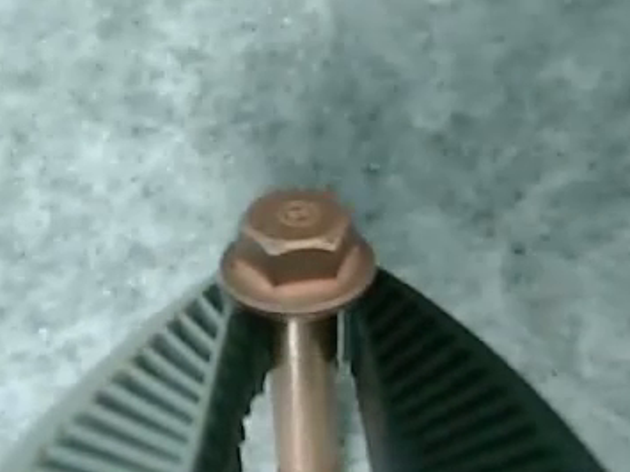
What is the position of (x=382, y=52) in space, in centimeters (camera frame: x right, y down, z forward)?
(1.0, -2.8, 11.9)

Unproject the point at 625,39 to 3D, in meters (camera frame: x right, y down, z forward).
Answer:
(0.046, -0.029, 0.116)

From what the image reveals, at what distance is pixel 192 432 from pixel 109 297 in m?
0.048

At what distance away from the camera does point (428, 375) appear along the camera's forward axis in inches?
4.02

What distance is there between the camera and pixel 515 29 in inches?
4.60

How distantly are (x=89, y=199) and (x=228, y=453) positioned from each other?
2.06 inches

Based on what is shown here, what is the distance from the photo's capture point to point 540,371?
135 mm

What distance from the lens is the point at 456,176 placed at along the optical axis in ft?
0.410

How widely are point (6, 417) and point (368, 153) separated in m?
0.078

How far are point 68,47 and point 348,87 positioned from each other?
4.3 cm

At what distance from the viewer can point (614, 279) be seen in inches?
5.06

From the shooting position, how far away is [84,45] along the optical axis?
122 millimetres

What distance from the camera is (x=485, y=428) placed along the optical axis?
93 millimetres

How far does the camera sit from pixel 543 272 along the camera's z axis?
0.424 ft

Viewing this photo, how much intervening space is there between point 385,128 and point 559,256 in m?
0.035

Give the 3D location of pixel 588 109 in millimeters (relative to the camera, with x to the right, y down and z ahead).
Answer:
(42, -19, 120)

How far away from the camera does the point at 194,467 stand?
0.091m

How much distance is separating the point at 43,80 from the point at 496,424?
83 millimetres
